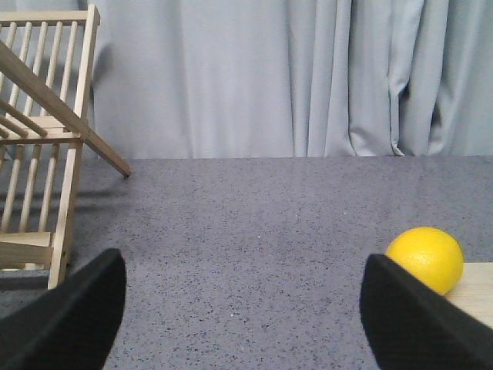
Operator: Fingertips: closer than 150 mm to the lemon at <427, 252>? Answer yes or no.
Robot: No.
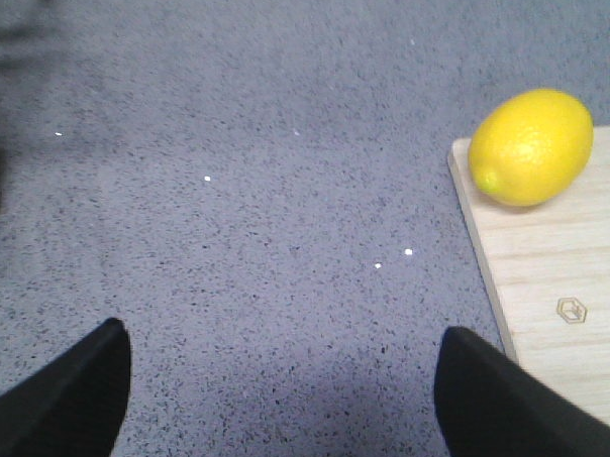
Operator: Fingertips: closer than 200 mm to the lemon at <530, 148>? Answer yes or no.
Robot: No.
